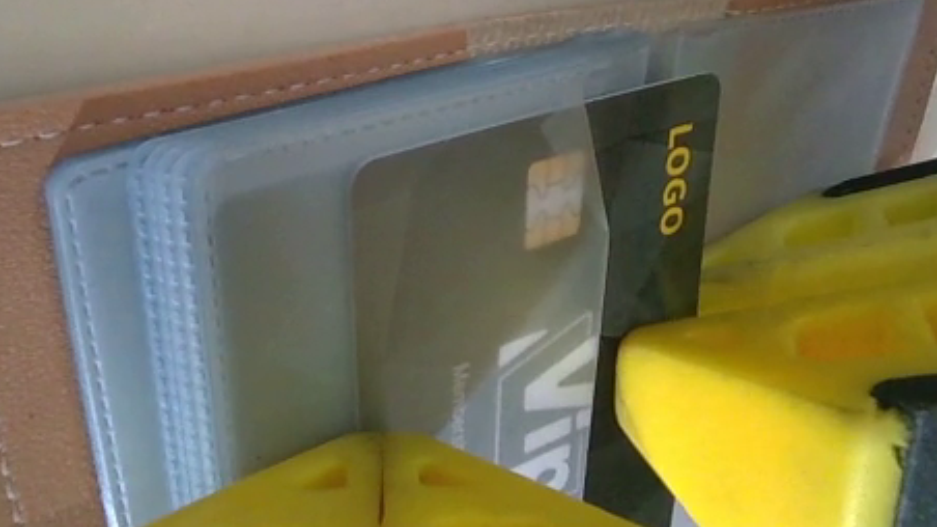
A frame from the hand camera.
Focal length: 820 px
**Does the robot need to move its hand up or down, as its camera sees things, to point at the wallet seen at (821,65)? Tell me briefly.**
Up, in the image.

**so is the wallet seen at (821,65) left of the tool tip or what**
no

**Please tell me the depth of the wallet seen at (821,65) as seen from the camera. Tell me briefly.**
The wallet seen at (821,65) sits about 12.9 centimetres away.

